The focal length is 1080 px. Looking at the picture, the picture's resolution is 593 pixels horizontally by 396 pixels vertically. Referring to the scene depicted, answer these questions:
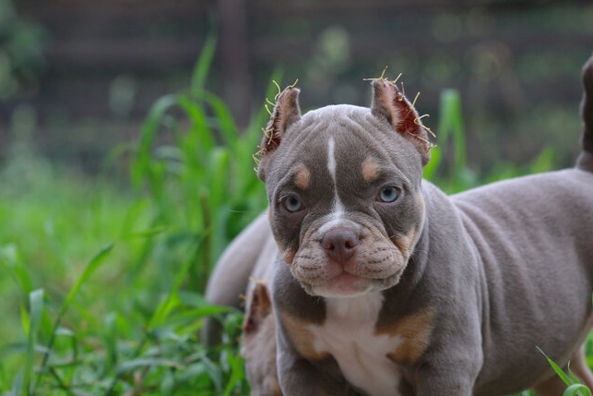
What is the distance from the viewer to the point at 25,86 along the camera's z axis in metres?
10.7

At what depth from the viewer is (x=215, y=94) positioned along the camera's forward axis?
34.6ft

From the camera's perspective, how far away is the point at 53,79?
10.7 metres

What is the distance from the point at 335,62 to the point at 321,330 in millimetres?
7296

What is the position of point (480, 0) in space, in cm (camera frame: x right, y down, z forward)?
(178, -191, 1037)

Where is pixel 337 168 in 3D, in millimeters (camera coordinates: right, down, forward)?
(100, -73, 2662)

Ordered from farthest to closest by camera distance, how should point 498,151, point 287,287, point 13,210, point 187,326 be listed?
point 498,151, point 13,210, point 187,326, point 287,287

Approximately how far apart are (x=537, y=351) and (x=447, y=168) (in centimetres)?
335

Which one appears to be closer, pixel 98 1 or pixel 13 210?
pixel 13 210

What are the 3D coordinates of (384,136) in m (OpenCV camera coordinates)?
(0.23, -0.16, 2.78)

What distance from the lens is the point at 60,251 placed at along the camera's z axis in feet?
14.8

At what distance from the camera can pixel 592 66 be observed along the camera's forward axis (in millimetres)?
3401

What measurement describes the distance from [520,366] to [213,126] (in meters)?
2.18

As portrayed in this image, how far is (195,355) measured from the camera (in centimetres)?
368

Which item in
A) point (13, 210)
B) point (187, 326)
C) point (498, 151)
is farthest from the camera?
point (498, 151)

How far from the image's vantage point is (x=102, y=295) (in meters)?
5.15

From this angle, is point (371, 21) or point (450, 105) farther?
point (371, 21)

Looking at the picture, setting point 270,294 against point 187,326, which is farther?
point 187,326

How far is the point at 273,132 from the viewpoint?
2888 mm

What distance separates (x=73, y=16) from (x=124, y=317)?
703cm

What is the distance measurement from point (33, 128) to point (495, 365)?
815cm

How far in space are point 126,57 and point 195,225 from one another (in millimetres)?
6468

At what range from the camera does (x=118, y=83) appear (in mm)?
10483
